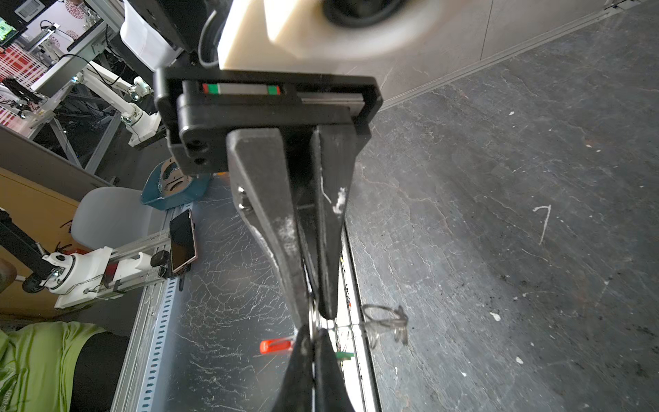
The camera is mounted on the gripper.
For this image, determine the depth of the spot at (490, 287). Round it. Say it as you would aloud.

thirty-six centimetres

what is distance of the spot at (217, 356) to the camera
Round it. Say it as you would aloud.

forty-seven centimetres

How much more distant from the viewpoint is the spot at (492, 347) than the spot at (298, 121)? Round it. Say it as you would aloud.

twenty-two centimetres

The spot at (259, 102) — depth? Round it. Say it as you would aloud.

ten centimetres

Distance to the spot at (501, 264) exceeds distance to the spot at (247, 119) by how much? Round it. Say it as you would aloud.

twenty-seven centimetres

How much is the distance from the spot at (217, 356) to the spot at (492, 347)? Round it. Say it as you would aloud.

forty-eight centimetres

